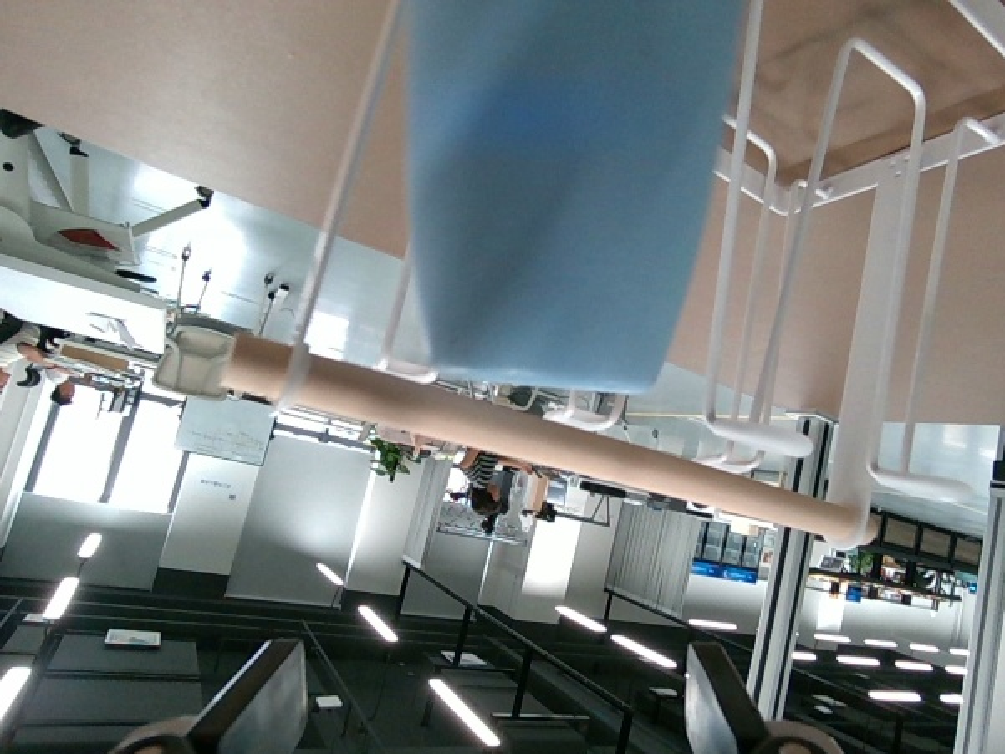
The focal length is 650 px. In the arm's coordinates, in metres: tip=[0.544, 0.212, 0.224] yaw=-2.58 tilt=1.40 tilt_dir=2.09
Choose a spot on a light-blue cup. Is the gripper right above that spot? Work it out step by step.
Light-blue cup: at (561, 184)
Spot straight below the gripper: (568, 340)
Gap right in the image: about -0.010 m
Gap up in the image: about 0.010 m
Image right, in the arm's axes = (cos(yaw), sin(yaw)) = (cos(-2.58), sin(-2.58)) = (-0.846, -0.533)
Image up, in the arm's axes = (-sin(yaw), cos(yaw)) = (0.533, -0.846)
Move = gap right * image right + gap up * image up = -0.010 * (-0.846, -0.533) + 0.010 * (0.533, -0.846) = (0.014, -0.003) m
New position = tip + move = (0.544, 0.212) + (0.014, -0.003) = (0.558, 0.209) m
Distance to move = sqrt(0.014^2 + (-0.003)^2) = 0.014 m
Lined up (within 0.02 m)? 0.014 < 0.02, so yes
